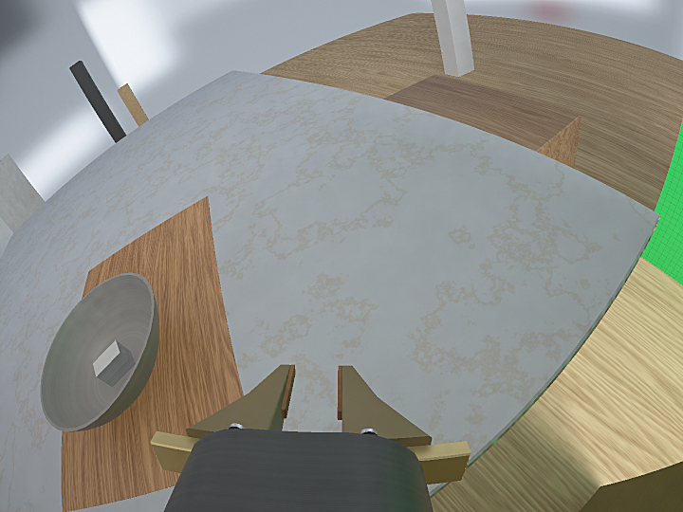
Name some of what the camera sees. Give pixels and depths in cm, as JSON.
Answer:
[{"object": "block", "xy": [113, 363], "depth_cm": 25.5}, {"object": "bowl", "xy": [86, 340], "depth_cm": 29.3}]

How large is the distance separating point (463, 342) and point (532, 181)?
0.182 metres

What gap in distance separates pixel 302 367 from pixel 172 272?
0.700ft

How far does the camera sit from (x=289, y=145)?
0.477 meters

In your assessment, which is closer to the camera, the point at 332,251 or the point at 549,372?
the point at 549,372

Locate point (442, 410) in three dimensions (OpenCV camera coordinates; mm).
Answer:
(60, 92, 185)

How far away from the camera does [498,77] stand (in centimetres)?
213.8

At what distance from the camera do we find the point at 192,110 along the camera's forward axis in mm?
869

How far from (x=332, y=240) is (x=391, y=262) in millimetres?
64

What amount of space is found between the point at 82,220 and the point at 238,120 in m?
0.415

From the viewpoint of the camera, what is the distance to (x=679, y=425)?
533 millimetres

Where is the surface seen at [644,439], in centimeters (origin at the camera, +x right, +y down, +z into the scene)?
(81.6, 49.4, 56.7)

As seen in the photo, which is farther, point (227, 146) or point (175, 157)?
point (175, 157)

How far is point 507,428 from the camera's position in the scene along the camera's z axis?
0.165 metres

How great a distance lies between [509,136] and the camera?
102.4cm

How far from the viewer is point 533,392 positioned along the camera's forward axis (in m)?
0.172

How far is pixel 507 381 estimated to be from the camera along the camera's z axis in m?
0.182

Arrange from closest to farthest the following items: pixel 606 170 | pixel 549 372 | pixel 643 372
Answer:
1. pixel 549 372
2. pixel 643 372
3. pixel 606 170
